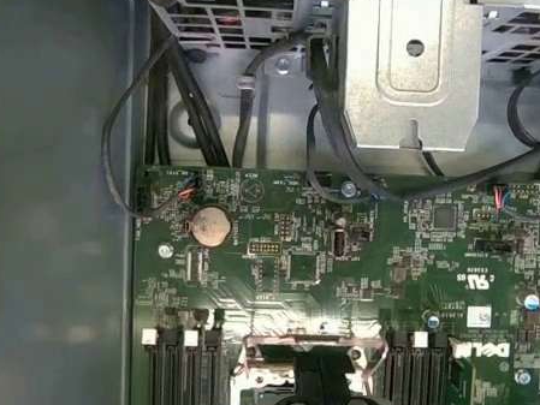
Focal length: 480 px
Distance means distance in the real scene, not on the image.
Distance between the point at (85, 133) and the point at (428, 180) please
16.9 cm.
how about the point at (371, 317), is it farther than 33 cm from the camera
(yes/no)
No.
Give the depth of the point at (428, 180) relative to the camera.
25.0 cm.
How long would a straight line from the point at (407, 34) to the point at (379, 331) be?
15.8 cm.
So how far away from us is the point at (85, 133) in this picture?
18.9 cm.
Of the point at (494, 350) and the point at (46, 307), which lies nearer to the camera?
The point at (46, 307).
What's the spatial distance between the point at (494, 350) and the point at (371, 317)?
7.2 cm.
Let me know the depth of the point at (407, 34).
16.4 cm.
